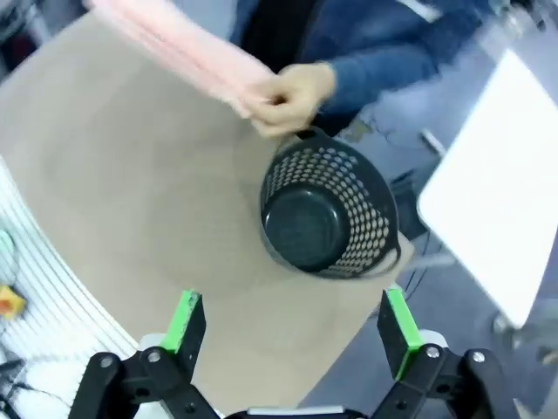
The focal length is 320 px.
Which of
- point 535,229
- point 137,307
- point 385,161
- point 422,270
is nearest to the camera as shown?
point 137,307

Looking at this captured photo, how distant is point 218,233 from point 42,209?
1.453 ft

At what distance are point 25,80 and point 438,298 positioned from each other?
7.207ft

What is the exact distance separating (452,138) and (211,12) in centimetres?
194.1

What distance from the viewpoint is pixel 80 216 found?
623mm

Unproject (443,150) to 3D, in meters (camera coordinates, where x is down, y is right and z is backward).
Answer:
(-0.444, 1.135, -1.962)

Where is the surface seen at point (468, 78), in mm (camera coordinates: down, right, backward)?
(-1185, 1653, -2242)

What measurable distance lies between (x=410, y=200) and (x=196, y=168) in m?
1.014

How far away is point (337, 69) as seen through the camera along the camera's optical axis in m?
0.468

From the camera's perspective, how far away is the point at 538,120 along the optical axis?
1.037 meters

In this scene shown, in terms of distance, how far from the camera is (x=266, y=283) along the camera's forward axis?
0.670 m

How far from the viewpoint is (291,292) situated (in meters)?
0.674

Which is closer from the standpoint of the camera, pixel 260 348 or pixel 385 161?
pixel 260 348

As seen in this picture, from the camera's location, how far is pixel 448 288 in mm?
1727

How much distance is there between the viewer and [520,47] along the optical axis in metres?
2.094

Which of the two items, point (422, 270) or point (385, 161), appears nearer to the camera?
point (422, 270)

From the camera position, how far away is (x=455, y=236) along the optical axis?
0.798 m

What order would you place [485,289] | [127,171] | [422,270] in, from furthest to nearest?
[422,270]
[485,289]
[127,171]

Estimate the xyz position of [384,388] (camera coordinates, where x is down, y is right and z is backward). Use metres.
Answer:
(0.994, 0.597, -1.551)

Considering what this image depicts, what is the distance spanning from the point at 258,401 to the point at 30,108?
95.2cm

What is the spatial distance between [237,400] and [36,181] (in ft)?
2.304

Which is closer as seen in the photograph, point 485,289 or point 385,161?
point 485,289

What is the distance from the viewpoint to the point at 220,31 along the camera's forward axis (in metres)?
1.796
